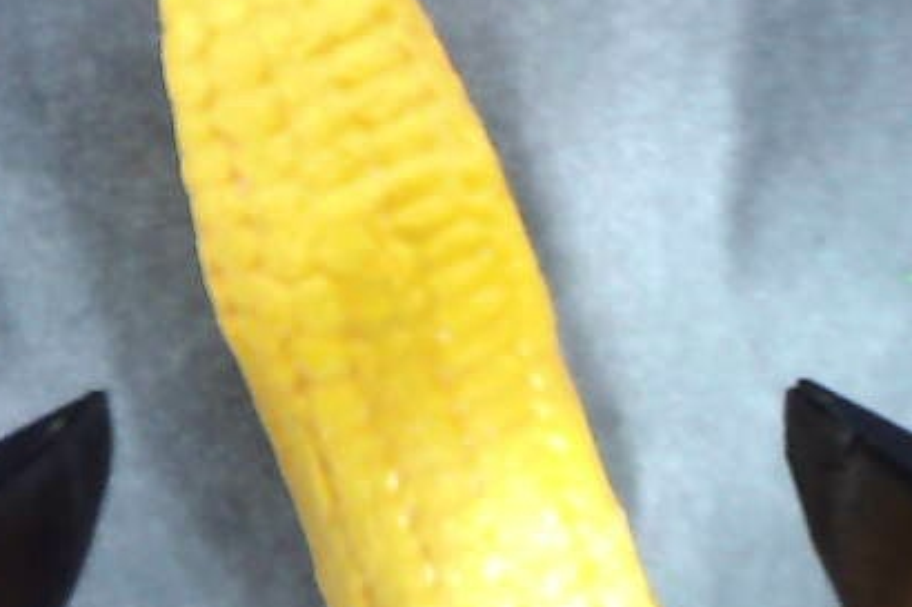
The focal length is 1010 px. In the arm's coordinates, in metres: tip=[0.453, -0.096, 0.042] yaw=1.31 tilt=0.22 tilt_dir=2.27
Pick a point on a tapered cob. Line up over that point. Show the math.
Tapered cob: pixel (392, 350)
Going straight down, the gripper lands at: (426, 349)
Gap right in the image ≈ -0.008 m
Gap up in the image ≈ 0.013 m
Image right, in the arm's axes = (cos(yaw), sin(yaw)) = (cos(1.31), sin(1.31)) = (0.258, 0.966)
Image up, in the arm's axes = (-sin(yaw), cos(yaw)) = (-0.966, 0.258)
Move = gap right × image right + gap up × image up = -0.008 × (0.258, 0.966) + 0.013 × (-0.966, 0.258) = (-0.015, -0.004) m
Goal = tip + move = (0.453, -0.096) + (-0.015, -0.004) = (0.438, -0.100) m
Distance to move = √((-0.015)² + (-0.004)²) = 0.016 m
Lined up before moving (within 0.02 m)? 0.016 < 0.02, so yes
